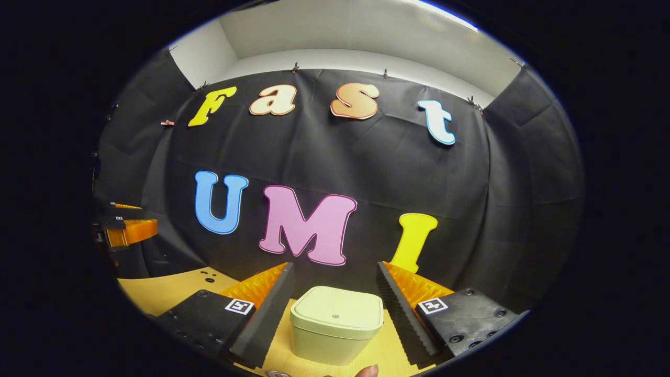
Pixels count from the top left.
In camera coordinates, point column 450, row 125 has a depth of 60.0 centimeters.
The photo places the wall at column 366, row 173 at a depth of 59.6 centimeters.
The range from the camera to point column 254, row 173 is 61.1 centimeters.
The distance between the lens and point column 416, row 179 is 58.0 centimeters.
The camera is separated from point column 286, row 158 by 61.3 centimeters.
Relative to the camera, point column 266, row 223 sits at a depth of 60.8 centimeters.
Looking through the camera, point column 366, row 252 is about 58.7 centimeters away.
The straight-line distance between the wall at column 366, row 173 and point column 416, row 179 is 19.5 centimeters.
